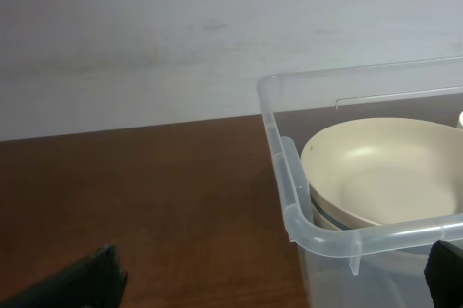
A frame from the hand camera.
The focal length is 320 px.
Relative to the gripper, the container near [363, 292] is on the right.
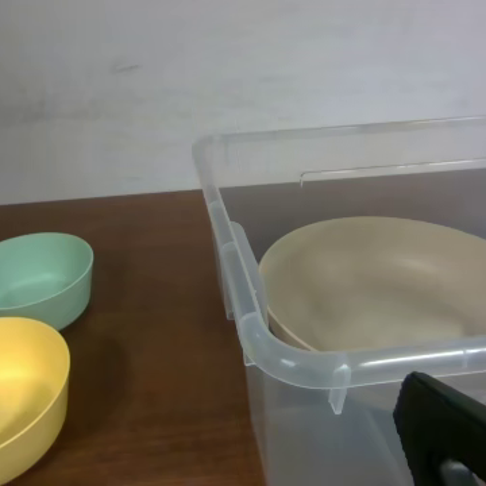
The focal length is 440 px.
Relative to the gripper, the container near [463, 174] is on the right.
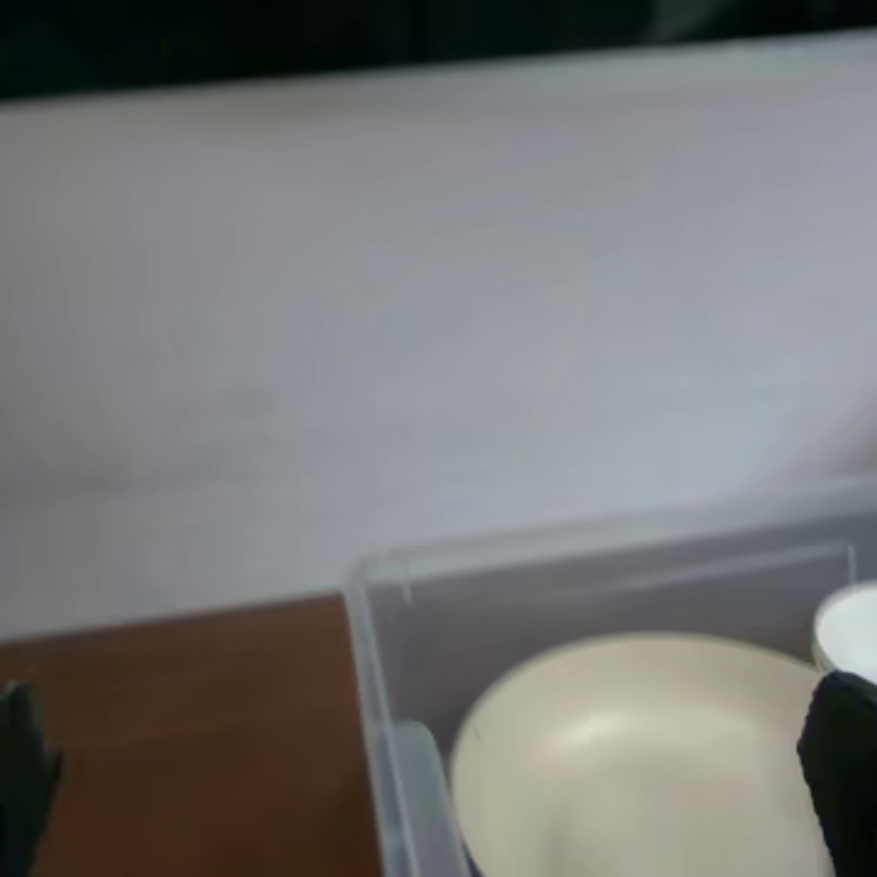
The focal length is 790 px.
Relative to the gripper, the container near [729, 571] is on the right.
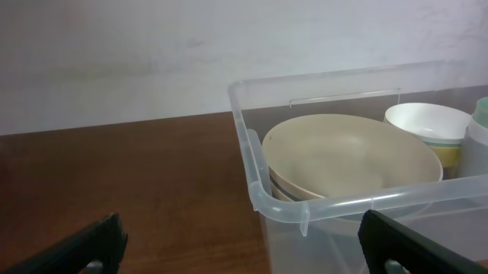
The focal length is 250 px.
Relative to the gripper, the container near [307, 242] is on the right.
